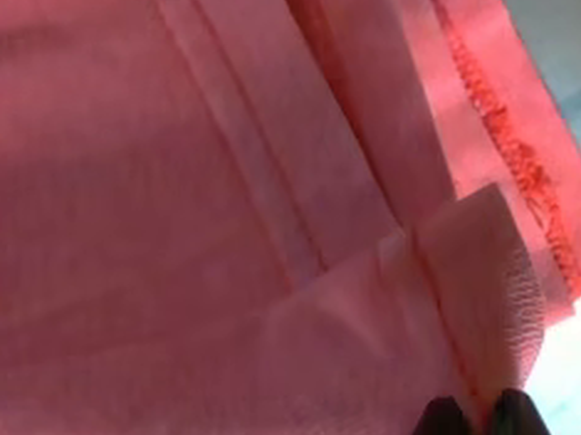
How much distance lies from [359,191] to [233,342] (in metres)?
0.047

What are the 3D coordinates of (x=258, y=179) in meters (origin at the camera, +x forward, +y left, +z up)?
(0.183, 0.006, 0.009)

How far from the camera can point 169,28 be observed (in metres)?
0.173

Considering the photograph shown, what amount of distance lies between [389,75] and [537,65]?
0.036 metres

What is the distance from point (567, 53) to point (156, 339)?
0.117 meters

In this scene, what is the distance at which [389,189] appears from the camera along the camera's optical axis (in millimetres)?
180

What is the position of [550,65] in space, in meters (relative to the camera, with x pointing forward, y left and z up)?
(0.178, -0.060, 0.035)

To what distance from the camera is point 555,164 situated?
0.609 feet

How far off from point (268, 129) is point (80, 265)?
5.4 centimetres

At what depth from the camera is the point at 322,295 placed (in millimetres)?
188

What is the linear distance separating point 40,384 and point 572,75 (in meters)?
0.143

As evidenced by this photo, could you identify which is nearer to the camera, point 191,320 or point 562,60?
point 562,60

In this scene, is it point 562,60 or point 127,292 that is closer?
point 562,60

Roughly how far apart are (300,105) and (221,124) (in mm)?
18

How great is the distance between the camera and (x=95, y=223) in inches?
7.56

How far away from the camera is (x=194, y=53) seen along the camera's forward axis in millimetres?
175

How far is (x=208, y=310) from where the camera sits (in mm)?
196

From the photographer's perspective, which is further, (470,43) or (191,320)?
(191,320)

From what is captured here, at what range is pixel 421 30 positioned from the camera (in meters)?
0.169

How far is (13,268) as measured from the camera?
0.648 feet

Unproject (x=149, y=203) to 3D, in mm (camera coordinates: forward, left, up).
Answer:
(189, 30, 3)
